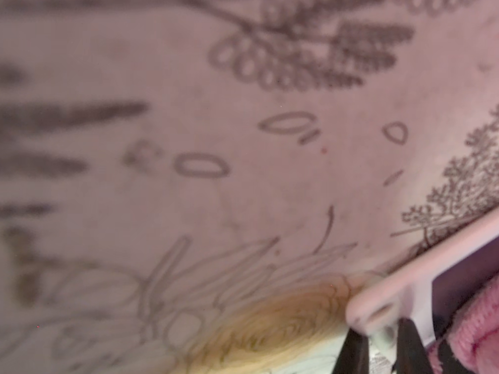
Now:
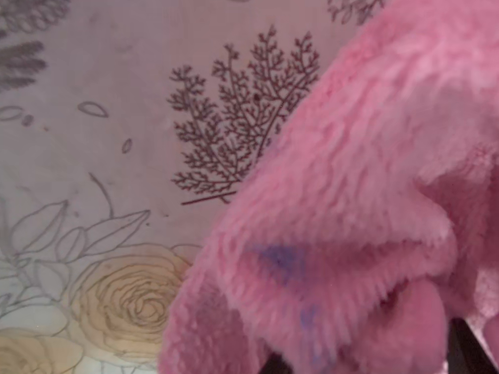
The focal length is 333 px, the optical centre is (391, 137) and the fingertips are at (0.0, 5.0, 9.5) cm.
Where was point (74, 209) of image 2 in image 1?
[279, 246]
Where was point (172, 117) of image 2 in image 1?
[455, 151]
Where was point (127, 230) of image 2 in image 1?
[321, 264]
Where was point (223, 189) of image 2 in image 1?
[433, 220]
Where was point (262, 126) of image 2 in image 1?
out of view
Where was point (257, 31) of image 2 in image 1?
out of view
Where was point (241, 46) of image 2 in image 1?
out of view
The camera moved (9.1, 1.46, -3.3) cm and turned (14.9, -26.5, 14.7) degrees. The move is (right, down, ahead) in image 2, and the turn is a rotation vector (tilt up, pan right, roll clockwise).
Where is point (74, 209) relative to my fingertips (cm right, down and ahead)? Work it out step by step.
Match in image 1: (279, 246)
Lens distortion: small
Corrected for the turn = (279, 246) rotated by (-14.9, 26.5, -14.7) degrees = (479, 357)
Parallax in x = 479 - 74 = 405 px
Pixels from centre = 479 - 391 = 88 px
Depth = (focal length · move right - pixels from centre · move ahead) / parallax = (333 · 9.1 - 88 · (-3.3)) / 405 = (3030.3 - (-290.4)) / 405 = 3320.7 / 405 = 8.2 cm
Right of the camera ≈ -7.8 cm
Down from the camera ≈ 1.6 cm
Offset = (right, down, depth) - fingertips = (-7.8, 1.6, 8.2) - (0.0, 5.0, 9.5) = (-7.8, -3.4, -1.3) cm
If I closed now, would that point be between the fingertips? no
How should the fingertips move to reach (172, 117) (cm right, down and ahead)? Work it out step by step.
Match in image 1: (455, 151)
Lens distortion: small
Corrected for the turn = (455, 151) rotated by (-14.9, 26.5, -14.7) degrees = (668, 210)
Parallax in x = 668 - 172 = 496 px
Pixels from centre = 668 - 391 = 277 px
Depth = (focal length · move right - pixels from centre · move ahead) / parallax = (333 · 9.1 - 277 · (-3.3)) / 496 = (3030.3 - (-914.1)) / 496 = 3944.4 / 496 = 8.0 cm
Right of the camera = (x - centre x) · depth / focal length = (172 - 391) · 8.0 / 333 = -5.3 cm
Down from the camera = (y - centre y) · depth / focal length = (117 - 137) · 8.0 / 333 = -0.5 cm
Offset = (right, down, depth) - fingertips = (-5.3, -0.5, 8.0) - (0.0, 5.0, 9.5) = (-5.3, -5.5, -1.5) cm
If I closed now, would that point be between the fingertips? no
